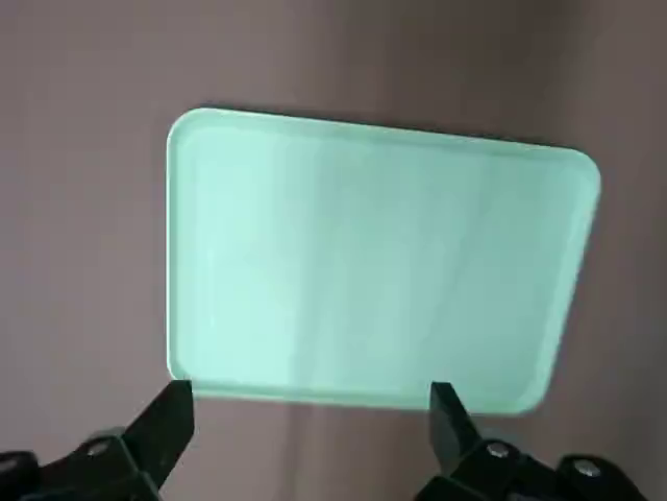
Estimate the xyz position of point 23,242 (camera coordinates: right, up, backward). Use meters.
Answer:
(-0.286, 0.012, -0.367)

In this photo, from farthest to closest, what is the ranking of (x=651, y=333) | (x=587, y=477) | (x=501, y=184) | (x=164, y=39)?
(x=651, y=333)
(x=501, y=184)
(x=164, y=39)
(x=587, y=477)

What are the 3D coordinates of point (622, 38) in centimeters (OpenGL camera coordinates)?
(24.6, 18.6, -34.3)

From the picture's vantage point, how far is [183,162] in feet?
1.16

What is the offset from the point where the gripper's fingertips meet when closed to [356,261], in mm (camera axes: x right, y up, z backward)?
(29, 46, -227)

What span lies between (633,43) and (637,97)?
45mm

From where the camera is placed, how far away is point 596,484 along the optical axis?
83 millimetres

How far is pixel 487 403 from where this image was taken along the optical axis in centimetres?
42.7

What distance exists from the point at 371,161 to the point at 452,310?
0.17 m

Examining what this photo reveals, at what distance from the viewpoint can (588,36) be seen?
342 mm

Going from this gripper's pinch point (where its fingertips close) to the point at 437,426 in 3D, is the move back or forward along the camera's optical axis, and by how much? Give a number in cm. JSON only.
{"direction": "back", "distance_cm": 2.6}

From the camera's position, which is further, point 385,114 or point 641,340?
point 641,340

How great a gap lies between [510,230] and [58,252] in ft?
1.38

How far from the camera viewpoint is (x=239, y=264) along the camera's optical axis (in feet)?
1.25

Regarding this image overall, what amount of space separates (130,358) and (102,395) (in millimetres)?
53

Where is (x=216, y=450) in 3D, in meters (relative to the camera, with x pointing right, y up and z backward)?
(-0.127, -0.207, -0.429)

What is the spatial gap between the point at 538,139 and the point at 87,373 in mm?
487

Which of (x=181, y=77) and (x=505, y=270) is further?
(x=505, y=270)

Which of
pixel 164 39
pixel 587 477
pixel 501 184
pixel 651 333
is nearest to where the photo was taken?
pixel 587 477

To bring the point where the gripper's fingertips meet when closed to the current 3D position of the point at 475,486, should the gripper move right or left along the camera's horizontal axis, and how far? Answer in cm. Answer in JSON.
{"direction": "right", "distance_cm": 3.6}

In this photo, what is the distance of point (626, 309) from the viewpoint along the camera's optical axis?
1.334ft

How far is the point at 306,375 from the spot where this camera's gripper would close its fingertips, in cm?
26.5

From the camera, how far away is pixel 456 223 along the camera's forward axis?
378mm

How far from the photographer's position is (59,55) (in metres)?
0.33

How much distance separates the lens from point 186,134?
0.35 metres

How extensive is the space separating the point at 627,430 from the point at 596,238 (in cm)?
22.8

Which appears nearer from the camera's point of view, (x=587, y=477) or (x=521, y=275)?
(x=587, y=477)
